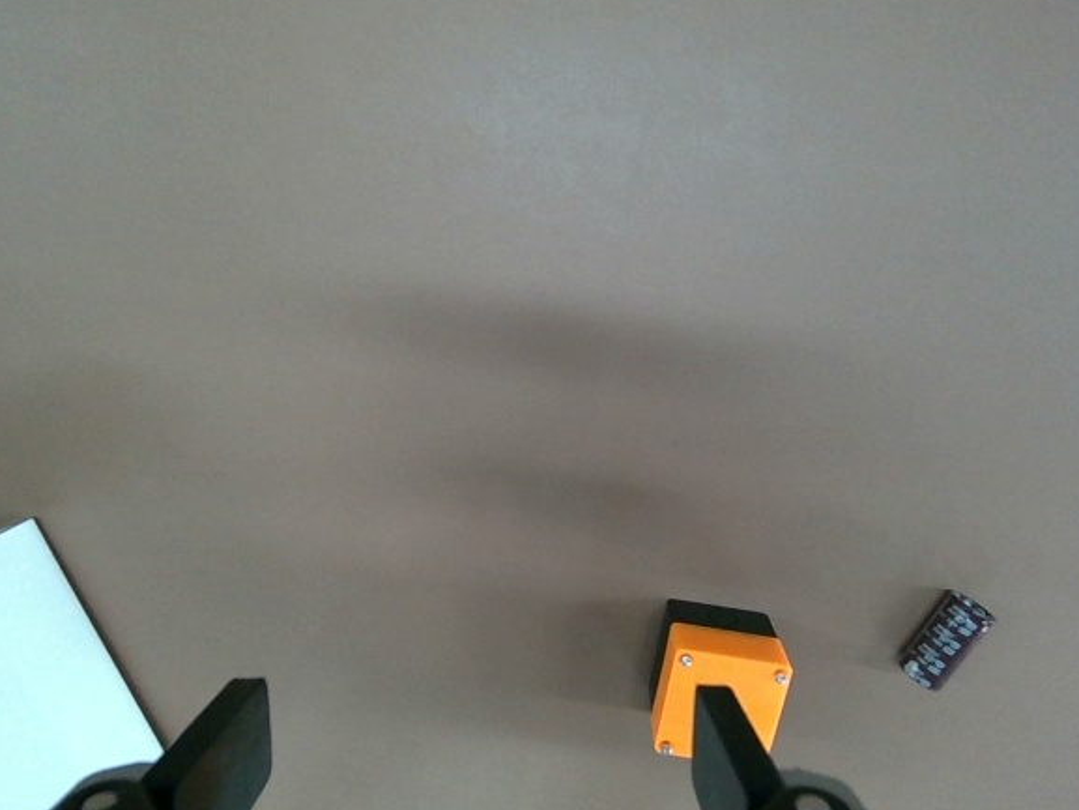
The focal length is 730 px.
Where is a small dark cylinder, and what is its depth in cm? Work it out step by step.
Pixel: (945, 638)
Edge pixels: (914, 679), (974, 600)
Apparent span = √((974 - 914)² + (679 - 600)²) = 99 px
Real span ≈ 6.5 cm
Depth = focal length × real span / apparent span = 730 × 6.5 / 99 = 47.9 cm
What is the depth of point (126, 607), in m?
0.536
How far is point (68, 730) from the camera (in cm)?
50.3
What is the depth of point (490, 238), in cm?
43.5
